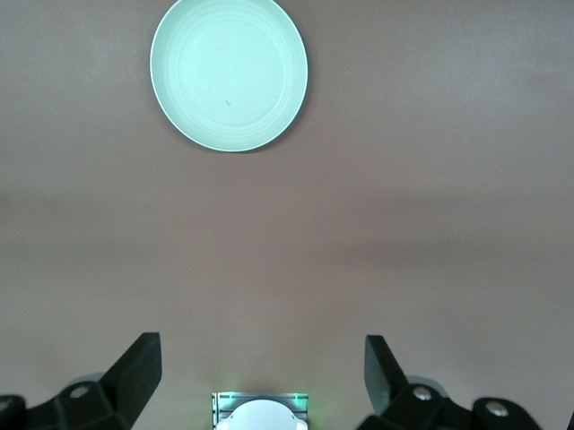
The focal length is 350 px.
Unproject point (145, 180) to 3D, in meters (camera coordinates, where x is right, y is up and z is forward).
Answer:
(-0.235, 0.059, 0.567)

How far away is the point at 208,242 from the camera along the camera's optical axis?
602 mm

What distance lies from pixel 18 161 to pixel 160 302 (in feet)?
1.075

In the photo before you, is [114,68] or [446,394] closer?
[114,68]

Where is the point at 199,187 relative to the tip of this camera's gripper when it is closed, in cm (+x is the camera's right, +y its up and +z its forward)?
(-13.7, 10.7, 41.0)

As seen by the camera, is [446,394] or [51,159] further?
[446,394]

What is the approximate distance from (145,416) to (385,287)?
0.560m

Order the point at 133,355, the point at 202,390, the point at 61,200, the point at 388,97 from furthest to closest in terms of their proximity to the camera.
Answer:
the point at 202,390 → the point at 61,200 → the point at 388,97 → the point at 133,355

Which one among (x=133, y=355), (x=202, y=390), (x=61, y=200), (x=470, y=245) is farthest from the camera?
(x=202, y=390)

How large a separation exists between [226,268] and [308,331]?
0.660ft

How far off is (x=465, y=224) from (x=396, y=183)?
14.8 cm

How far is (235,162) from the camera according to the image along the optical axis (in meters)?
0.563

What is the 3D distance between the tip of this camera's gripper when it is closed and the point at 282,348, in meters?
0.545

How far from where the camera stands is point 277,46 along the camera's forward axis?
50.9 cm

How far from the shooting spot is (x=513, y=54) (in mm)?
524

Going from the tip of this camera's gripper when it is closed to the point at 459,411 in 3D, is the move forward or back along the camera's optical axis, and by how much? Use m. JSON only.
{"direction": "back", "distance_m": 0.060}

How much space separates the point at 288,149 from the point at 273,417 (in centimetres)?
51.2

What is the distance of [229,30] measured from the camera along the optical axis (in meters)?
0.502

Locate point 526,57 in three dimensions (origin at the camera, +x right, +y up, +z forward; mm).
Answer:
(364, 243, 526)

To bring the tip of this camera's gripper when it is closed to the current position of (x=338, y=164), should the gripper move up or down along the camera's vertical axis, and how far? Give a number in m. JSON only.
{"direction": "up", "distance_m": 0.145}

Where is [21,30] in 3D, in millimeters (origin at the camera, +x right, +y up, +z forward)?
(-385, 269, 497)

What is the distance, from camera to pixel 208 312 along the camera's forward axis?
64.5 centimetres

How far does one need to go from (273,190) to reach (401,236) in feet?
0.779

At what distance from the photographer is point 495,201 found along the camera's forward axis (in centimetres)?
59.5

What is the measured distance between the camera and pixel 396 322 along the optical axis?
66.3cm

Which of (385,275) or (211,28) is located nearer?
(211,28)

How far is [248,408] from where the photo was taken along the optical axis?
0.682 meters
